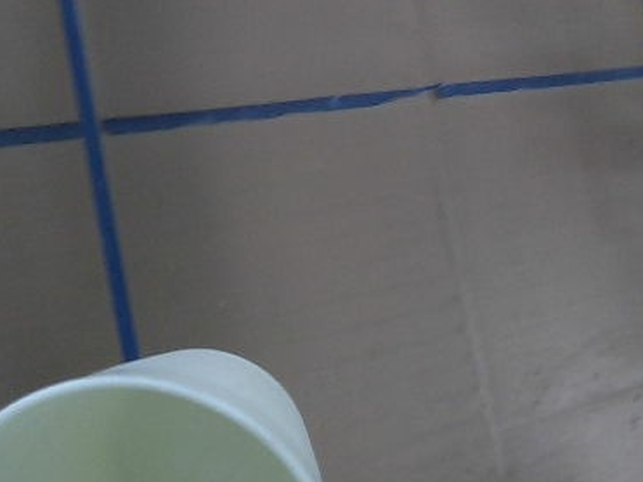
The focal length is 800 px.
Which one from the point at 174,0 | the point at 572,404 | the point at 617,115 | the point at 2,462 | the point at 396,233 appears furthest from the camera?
the point at 617,115

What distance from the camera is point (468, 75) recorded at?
56.2 centimetres

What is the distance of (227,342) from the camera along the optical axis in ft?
1.535

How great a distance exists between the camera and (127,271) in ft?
1.475

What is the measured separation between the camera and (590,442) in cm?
56.3

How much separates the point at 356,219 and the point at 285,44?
4.68 inches

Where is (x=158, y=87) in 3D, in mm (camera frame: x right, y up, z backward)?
(-96, 90, -472)

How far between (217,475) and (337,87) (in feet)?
1.119

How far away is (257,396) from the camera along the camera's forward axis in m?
0.187

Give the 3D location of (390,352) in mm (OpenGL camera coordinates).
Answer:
(44, -71, -510)

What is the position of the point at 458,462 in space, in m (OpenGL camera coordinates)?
(0.088, -0.142, -0.519)

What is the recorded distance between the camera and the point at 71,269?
1.435 feet

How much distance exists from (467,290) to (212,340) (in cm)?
17.8

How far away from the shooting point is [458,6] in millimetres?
565

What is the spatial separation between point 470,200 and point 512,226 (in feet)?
0.120

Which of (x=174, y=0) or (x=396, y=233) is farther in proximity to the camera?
(x=396, y=233)

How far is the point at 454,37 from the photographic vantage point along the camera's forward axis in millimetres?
561

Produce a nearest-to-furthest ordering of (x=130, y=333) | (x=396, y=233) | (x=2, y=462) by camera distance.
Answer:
(x=2, y=462)
(x=130, y=333)
(x=396, y=233)

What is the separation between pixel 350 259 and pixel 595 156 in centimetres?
21.4

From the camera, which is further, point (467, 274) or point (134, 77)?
point (467, 274)

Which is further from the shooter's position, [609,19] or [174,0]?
[609,19]

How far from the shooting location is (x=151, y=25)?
0.475m
